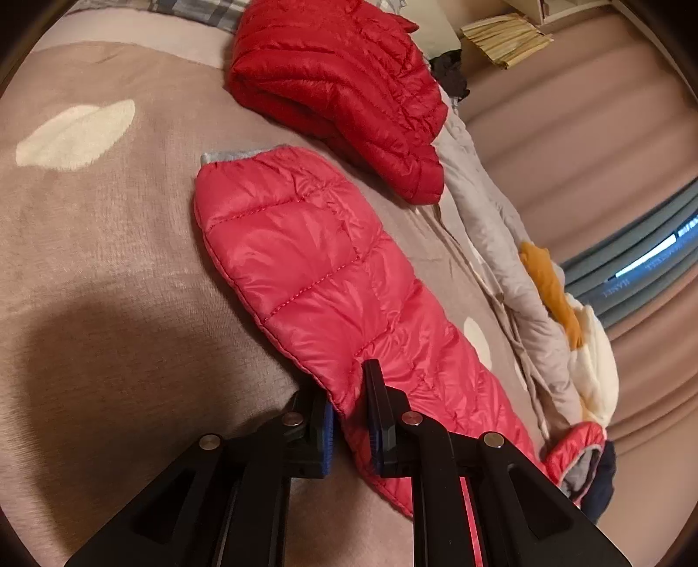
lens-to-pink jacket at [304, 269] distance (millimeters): 98
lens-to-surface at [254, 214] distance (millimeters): 92
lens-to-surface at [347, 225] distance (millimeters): 121
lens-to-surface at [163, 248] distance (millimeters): 77
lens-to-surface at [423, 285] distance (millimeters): 161
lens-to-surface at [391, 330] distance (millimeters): 130
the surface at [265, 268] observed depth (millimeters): 88
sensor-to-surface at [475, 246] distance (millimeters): 435
